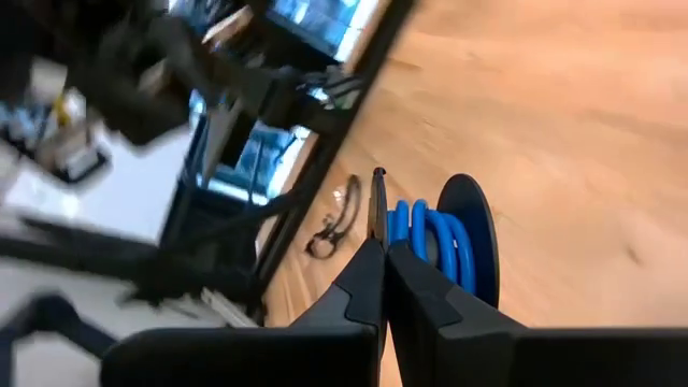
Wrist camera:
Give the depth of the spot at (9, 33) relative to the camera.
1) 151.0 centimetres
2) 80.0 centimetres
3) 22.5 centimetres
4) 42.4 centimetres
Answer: 3
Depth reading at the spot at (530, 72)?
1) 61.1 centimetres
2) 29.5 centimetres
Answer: 2
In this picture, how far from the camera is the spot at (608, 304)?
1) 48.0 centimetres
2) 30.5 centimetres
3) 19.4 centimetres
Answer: 3
